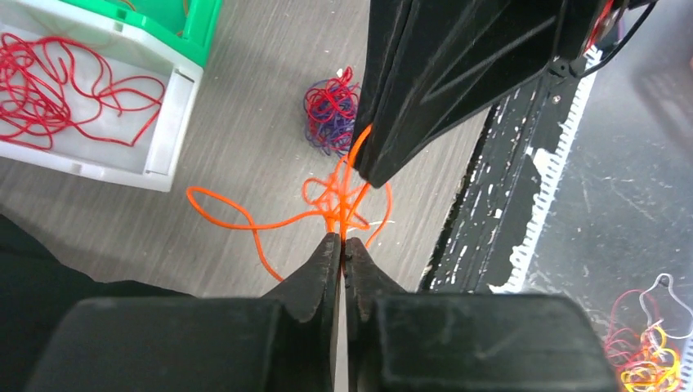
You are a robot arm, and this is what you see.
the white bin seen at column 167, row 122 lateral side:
left
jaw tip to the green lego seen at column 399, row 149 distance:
not in frame
